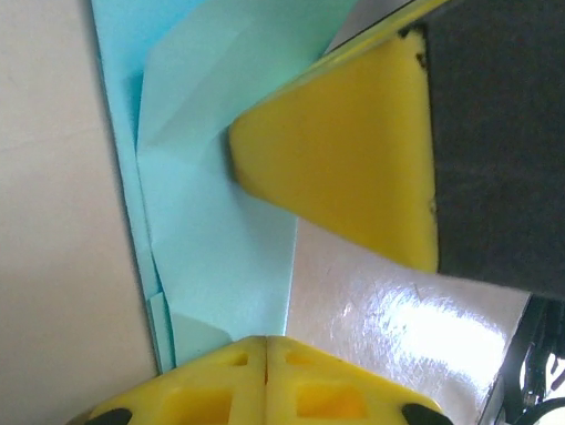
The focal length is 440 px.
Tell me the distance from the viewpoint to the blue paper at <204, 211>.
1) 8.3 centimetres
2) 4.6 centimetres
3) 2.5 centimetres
1)
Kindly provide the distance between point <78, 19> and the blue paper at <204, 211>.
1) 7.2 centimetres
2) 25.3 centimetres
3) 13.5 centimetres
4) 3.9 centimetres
4)
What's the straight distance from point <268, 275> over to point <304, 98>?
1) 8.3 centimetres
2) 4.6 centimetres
2)
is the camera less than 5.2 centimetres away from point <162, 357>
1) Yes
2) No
2)
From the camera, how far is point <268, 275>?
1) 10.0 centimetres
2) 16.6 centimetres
1)
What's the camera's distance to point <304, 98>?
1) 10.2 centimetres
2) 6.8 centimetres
2)
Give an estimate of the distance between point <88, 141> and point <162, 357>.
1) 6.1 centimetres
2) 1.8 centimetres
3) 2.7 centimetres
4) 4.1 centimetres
4)
